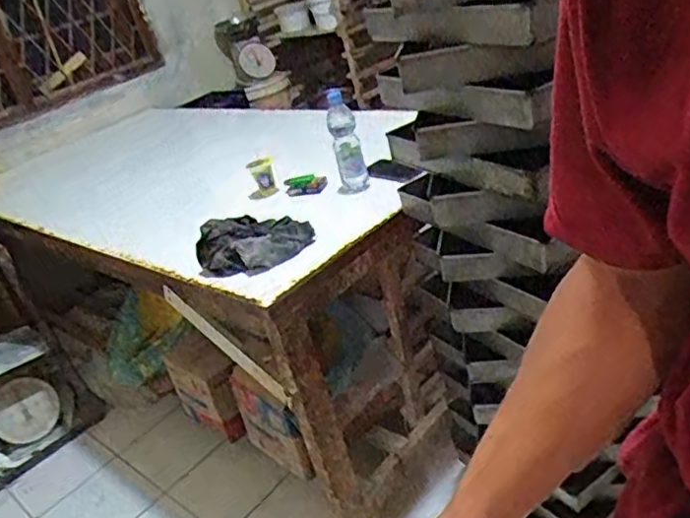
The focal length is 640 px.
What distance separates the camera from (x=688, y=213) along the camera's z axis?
0.279 m

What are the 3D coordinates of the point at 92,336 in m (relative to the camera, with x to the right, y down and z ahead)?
(-0.913, 0.279, 2.288)

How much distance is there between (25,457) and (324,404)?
1.349 m

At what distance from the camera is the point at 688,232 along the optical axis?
11.30 inches

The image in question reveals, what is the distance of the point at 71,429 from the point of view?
2230mm

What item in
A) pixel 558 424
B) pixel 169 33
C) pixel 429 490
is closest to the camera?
pixel 558 424

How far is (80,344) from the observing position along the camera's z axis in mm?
2272

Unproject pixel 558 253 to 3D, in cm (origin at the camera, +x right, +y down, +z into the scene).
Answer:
(34.1, -0.9, 101.8)

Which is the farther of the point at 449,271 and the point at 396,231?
the point at 396,231

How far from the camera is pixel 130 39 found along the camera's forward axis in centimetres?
227.8

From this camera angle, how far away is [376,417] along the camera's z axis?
156.3 centimetres

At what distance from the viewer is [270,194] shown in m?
1.552

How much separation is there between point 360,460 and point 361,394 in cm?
16.1

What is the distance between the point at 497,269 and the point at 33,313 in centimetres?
167.0

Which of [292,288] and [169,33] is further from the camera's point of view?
[169,33]

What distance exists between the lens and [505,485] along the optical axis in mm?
458

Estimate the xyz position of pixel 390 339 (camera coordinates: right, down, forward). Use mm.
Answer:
(111, 196, 1554)

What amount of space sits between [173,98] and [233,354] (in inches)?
65.50

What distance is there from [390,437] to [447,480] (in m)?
0.222

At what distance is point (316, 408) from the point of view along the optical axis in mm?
1293

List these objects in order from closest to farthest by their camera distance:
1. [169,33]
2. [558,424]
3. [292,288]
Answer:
[558,424], [292,288], [169,33]

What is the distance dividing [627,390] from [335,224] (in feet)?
3.359

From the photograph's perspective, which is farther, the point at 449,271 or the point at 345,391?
the point at 345,391
